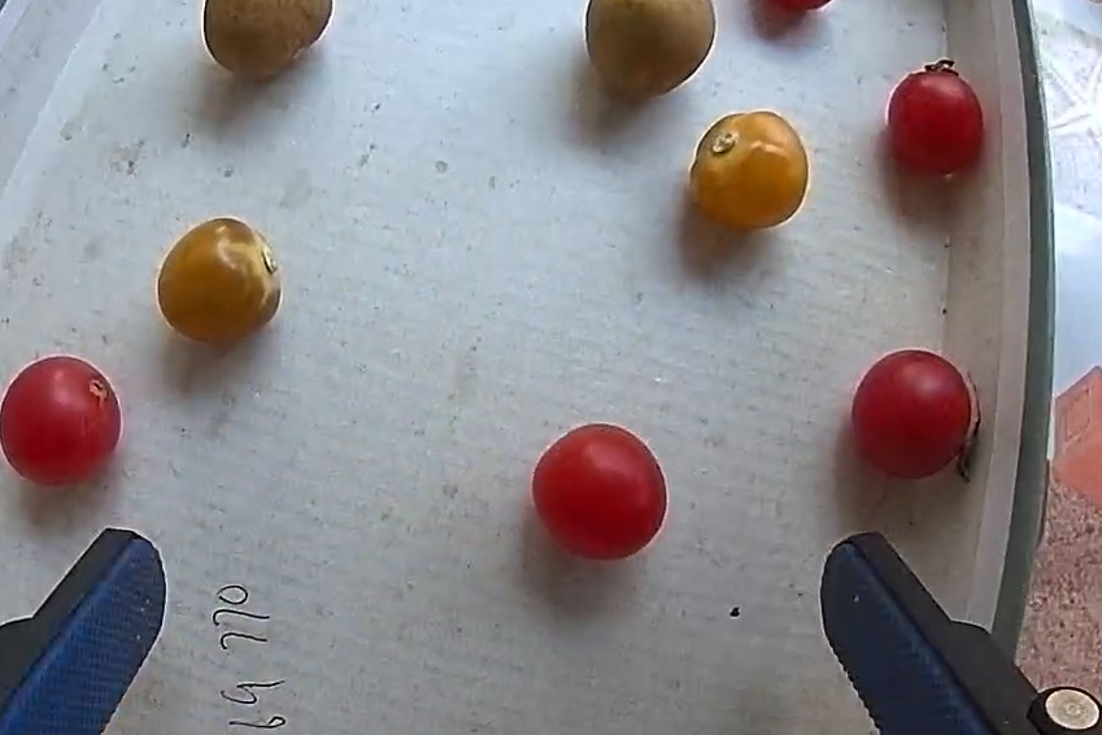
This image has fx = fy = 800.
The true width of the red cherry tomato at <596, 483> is 2.0 centimeters.
